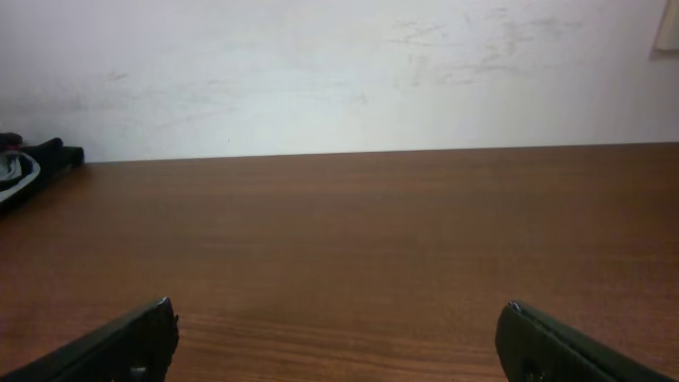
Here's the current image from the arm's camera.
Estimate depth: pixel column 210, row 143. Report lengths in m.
0.680
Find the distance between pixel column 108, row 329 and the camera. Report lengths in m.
0.071
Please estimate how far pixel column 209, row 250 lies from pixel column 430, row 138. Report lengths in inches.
15.9
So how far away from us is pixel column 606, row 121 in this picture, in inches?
21.4
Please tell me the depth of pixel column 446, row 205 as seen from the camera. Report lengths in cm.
45.0
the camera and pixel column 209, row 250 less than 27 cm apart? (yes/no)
no
